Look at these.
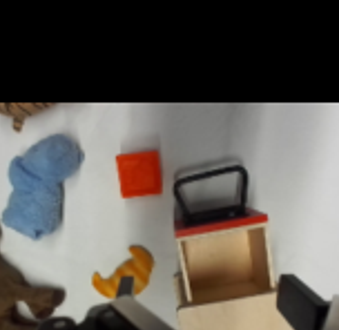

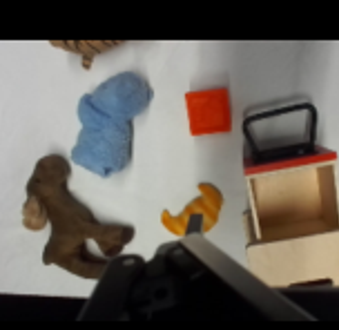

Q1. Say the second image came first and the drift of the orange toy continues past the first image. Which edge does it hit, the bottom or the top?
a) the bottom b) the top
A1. a) the bottom

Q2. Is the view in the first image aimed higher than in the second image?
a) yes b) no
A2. a) yes

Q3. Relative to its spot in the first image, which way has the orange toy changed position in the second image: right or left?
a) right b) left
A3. a) right

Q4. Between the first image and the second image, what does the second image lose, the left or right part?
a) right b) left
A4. a) right

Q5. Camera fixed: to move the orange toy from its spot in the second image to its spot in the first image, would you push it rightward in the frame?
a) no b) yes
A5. a) no

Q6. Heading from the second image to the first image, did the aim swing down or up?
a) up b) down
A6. a) up

